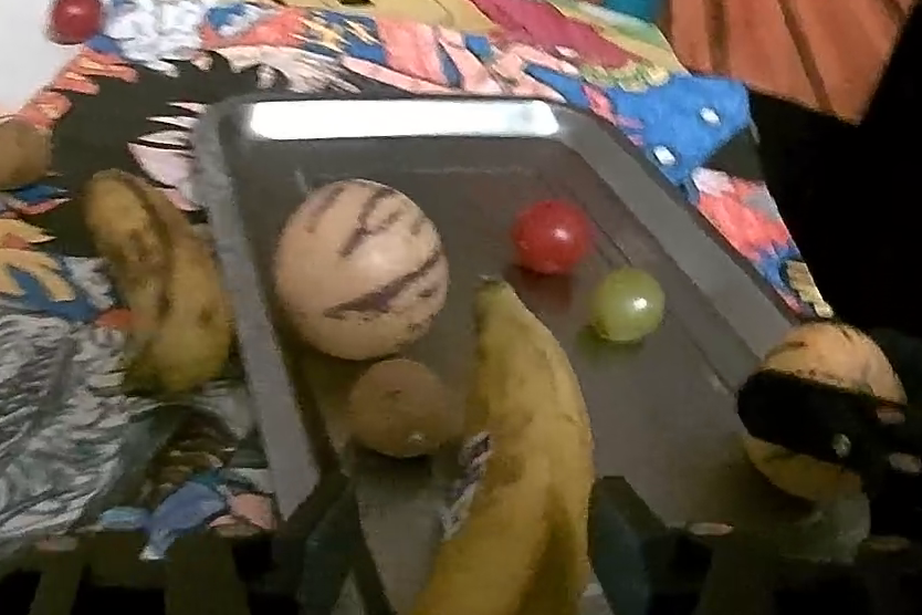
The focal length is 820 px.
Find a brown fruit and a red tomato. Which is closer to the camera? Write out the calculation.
Brown fruit: at (405, 409), depth ≈ 21.4 cm
Red tomato: at (551, 238), depth ≈ 30.2 cm
Depths: 21.4 < 30.2
Answer: brown fruit
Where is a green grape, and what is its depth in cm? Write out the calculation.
Pixel: (628, 306)
Edge pixels: (624, 345), (629, 266)
Apparent span = √((629 - 624)² + (345 - 266)²) = 79 px
Real span ≈ 2.8 cm
Distance from the camera = focal length × real span / apparent span = 820 × 2.8 / 79 = 29.1 cm
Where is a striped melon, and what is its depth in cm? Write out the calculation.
Pixel: (360, 268)
Edge pixels: (331, 357), (391, 187)
Apparent span = √((391 - 331)² + (357 - 187)²) = 180 px
Real span ≈ 5.2 cm
Distance from the camera = focal length × real span / apparent span = 820 × 5.2 / 180 = 23.7 cm
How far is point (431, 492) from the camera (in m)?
0.22
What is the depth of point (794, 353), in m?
0.22
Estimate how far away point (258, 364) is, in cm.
22.3
